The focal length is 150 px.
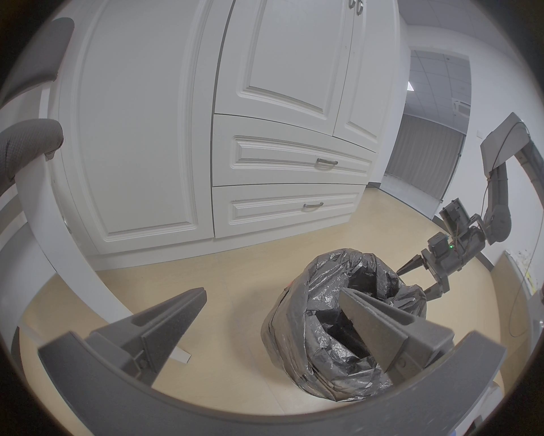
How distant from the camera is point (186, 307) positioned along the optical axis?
0.068m

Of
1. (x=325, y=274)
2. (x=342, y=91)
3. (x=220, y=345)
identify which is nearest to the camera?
(x=325, y=274)

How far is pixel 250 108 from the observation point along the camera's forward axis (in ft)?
1.001

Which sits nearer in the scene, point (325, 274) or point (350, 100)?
point (325, 274)

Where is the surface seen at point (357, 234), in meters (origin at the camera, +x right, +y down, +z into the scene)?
(0.505, 0.090, 0.785)

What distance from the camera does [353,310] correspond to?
0.072 metres

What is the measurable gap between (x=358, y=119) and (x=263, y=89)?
0.416 meters

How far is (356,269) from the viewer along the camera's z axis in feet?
0.818

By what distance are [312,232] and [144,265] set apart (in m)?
0.734

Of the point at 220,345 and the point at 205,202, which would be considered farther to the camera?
the point at 205,202

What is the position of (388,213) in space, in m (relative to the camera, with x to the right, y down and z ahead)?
(1.110, -0.053, 1.170)

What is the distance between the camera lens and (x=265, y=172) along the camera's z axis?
1.395 ft

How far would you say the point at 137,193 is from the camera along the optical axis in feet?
0.925

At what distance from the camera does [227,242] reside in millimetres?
516

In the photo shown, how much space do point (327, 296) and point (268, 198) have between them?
36.5 cm

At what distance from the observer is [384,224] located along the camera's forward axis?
955 millimetres

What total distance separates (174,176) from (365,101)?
72.9 cm

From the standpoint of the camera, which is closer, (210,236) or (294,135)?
(294,135)

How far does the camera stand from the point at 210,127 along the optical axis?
0.293 meters

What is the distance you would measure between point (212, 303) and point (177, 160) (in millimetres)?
384

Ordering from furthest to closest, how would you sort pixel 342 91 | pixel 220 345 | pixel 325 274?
pixel 342 91
pixel 220 345
pixel 325 274

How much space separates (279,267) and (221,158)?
1.312ft

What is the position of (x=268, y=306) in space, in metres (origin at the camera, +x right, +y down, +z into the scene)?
(-0.010, 0.252, 0.385)
